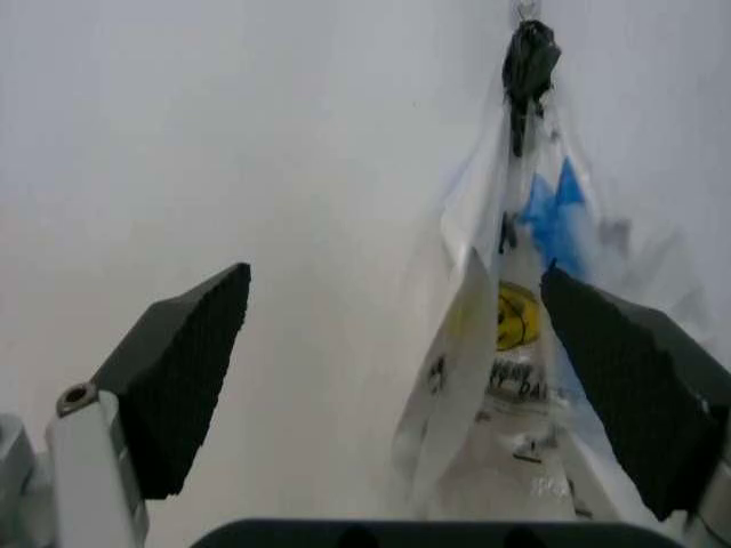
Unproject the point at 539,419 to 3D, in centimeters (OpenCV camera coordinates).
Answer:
(22.9, 14.2, 48.7)

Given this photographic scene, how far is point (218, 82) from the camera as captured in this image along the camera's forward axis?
0.413 m

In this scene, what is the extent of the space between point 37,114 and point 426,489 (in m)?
0.574

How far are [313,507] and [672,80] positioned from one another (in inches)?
24.92

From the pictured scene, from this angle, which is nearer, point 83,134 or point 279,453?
point 83,134

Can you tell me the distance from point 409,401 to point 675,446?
1.274 ft

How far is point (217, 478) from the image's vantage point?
1.602 ft

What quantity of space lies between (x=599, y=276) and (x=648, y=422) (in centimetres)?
42.4

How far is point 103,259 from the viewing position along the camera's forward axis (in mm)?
428

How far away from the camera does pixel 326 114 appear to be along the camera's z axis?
0.432m

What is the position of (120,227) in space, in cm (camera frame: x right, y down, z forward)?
(-28.4, -4.2, 42.5)

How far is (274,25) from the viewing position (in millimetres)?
410

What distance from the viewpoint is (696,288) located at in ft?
1.724

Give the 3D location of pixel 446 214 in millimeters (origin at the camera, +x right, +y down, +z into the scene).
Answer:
(99, -57, 459)

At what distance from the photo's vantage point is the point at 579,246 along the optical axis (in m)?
0.439

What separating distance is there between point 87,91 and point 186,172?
118mm

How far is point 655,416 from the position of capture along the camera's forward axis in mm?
82

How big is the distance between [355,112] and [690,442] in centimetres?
40.7

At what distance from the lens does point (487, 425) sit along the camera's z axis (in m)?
0.501
